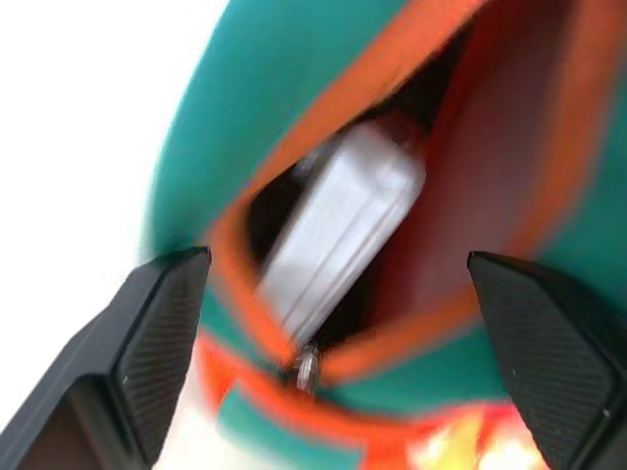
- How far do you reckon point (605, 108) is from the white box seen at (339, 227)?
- Around 65 mm, point to point.
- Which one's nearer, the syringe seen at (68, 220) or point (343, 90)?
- I can't spot any syringe.
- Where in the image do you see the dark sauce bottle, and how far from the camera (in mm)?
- I can't see the dark sauce bottle here.
